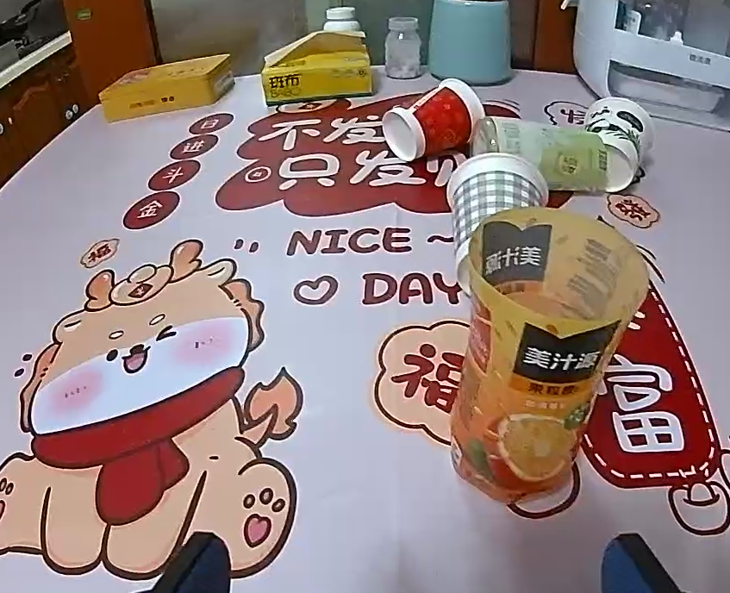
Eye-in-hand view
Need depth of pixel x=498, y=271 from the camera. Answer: 209 mm.
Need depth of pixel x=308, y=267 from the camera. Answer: 380 mm.
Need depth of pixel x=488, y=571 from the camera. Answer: 209 mm.
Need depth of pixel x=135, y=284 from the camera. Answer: 386 mm.
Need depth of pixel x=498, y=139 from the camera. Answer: 402 mm.
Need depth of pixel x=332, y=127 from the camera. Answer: 575 mm.
